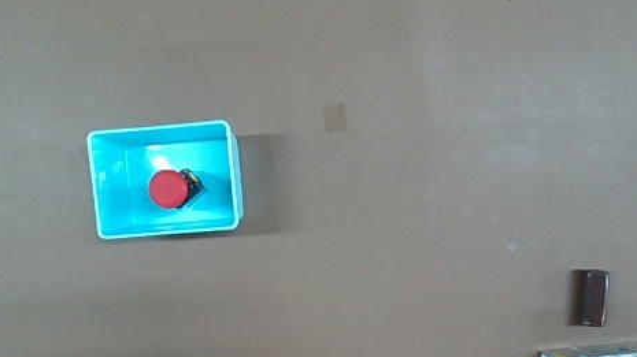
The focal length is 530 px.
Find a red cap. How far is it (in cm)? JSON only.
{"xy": [167, 186], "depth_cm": 51.8}
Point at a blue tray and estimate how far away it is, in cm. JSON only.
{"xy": [128, 156], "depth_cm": 59.2}
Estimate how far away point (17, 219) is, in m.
0.602
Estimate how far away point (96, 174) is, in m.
0.530
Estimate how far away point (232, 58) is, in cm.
58.2
